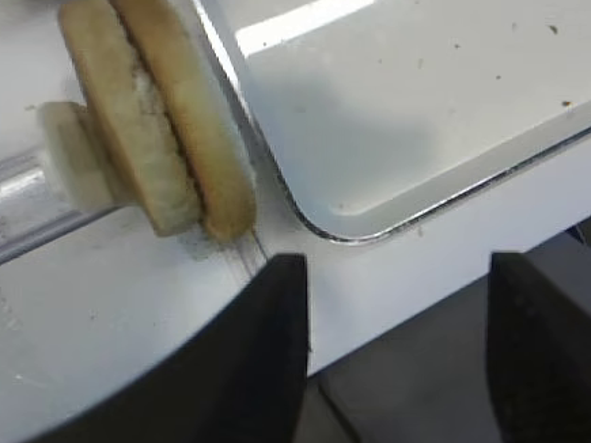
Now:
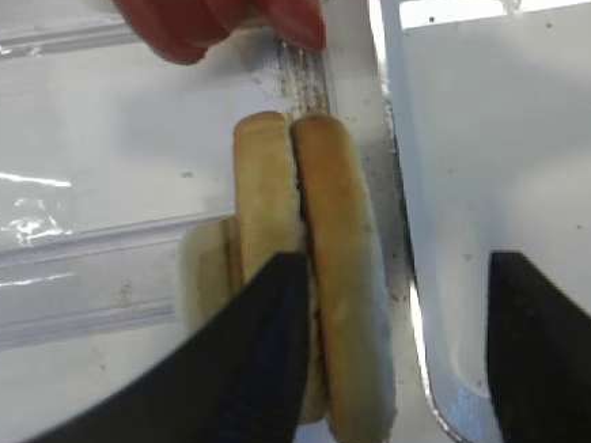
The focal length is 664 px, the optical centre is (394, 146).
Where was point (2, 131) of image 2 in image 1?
out of view
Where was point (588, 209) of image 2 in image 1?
[383, 47]
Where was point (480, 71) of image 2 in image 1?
out of view
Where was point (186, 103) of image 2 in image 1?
[13, 46]
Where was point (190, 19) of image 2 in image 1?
out of view
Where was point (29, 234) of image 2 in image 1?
out of view
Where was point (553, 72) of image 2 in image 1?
out of view
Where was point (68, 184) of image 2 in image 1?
out of view
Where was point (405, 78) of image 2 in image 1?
out of view
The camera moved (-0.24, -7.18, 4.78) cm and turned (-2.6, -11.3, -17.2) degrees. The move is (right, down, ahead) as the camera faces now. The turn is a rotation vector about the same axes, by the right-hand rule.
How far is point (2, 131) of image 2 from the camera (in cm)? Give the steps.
Same point in image 1: out of view, so can't triangulate
Depth: about 23.6 cm
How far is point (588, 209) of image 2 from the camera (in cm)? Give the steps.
Same point in image 1: (383, 47)
Lens distortion: small
Corrected for the turn = (383, 47) rotated by (2.6, 11.3, 17.2) degrees = (549, 35)
Disparity in y = 35 - 209 = -174 px
Pixels from centre = 35 - 146 = -111 px
Depth = (focal length * move down - pixels from centre * move ahead) / disparity = (664 * (-7.18) - (-111) * 4.78) / (-174) = (-4767.52 - (-530.58)) / (-174) = -4236.94 / (-174) = 24.4 cm
